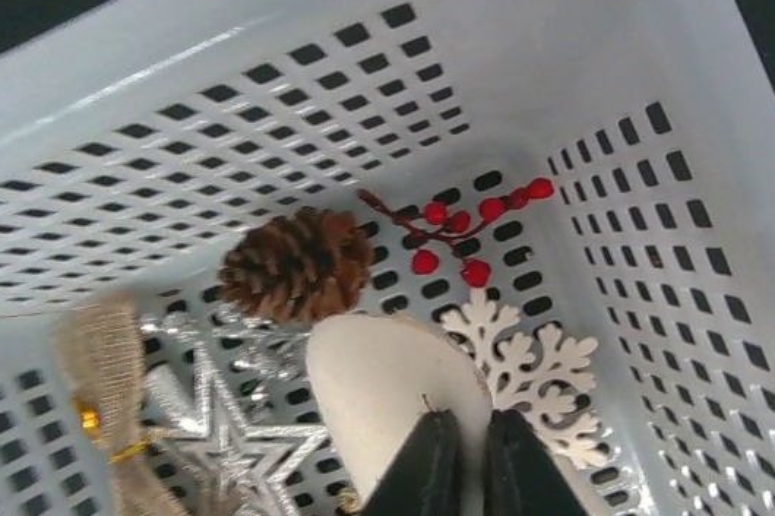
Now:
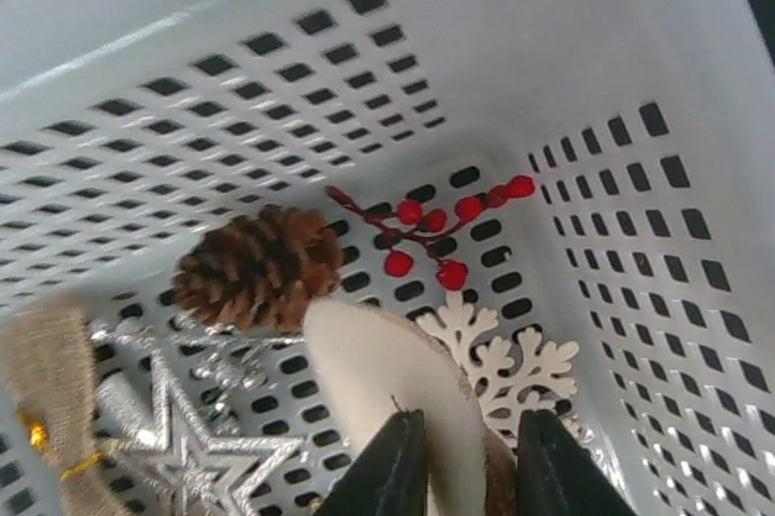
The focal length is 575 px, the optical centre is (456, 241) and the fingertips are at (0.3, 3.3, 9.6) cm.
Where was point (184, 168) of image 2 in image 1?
[230, 170]
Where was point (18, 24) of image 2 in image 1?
[101, 39]
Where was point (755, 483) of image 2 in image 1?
[762, 463]
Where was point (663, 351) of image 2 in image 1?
[674, 341]
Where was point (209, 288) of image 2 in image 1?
[251, 281]
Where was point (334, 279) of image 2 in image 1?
[365, 277]
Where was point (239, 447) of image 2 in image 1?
[275, 434]
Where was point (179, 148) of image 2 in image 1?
[227, 150]
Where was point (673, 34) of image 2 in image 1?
[671, 40]
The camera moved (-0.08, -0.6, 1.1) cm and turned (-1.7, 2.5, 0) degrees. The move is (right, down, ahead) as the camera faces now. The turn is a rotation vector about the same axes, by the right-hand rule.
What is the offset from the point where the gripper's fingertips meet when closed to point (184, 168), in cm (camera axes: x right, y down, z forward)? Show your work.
Match in image 1: (230, 170)
Lens distortion: small
With the camera's turn undone = (230, 170) rotated by (1.7, -2.5, 0) degrees = (199, 151)
Shift in y = 151 - 168 = -17 px
Pixels from centre = 151 - 241 = -90 px
Depth = (focal length · move down - pixels from centre · move ahead) / shift = (575 · (-0.6) - (-90) · 1.1) / (-17) = (-345 - (-99)) / (-17) = -246 / (-17) = 14.5 cm
Right of the camera = (x - centre x) · depth / focal length = (184 - 456) · 14.5 / 575 = -6.9 cm
Down from the camera = (y - centre y) · depth / focal length = (168 - 241) · 14.5 / 575 = -1.8 cm
From the fingertips = (right, down, depth) - fingertips = (-6.9, -1.8, 14.5) - (0.3, 3.3, 9.6) = (-7.2, -5.1, 4.9) cm
Is that point where the fingertips would close? no
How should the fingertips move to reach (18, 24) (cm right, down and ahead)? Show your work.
Match in image 1: (101, 39)
Lens distortion: small
With the camera's turn undone = (101, 39) rotated by (1.7, -2.5, 0) degrees = (61, 13)
Shift in x = 61 - 18 = 43 px
Pixels from centre = 61 - 456 = -395 px
Depth = (focal length · move right - pixels from centre · move ahead) / shift = (575 · (-0.08) - (-395) · 1.1) / 43 = (-46 - (-434.5)) / 43 = 388.5 / 43 = 9.0 cm
Right of the camera = (x - centre x) · depth / focal length = (18 - 456) · 9.0 / 575 = -6.9 cm
Down from the camera = (y - centre y) · depth / focal length = (24 - 241) · 9.0 / 575 = -3.4 cm
From the fingertips = (right, down, depth) - fingertips = (-6.9, -3.4, 9.0) - (0.3, 3.3, 9.6) = (-7.2, -6.7, -0.6) cm
Is that point where the fingertips would close? no
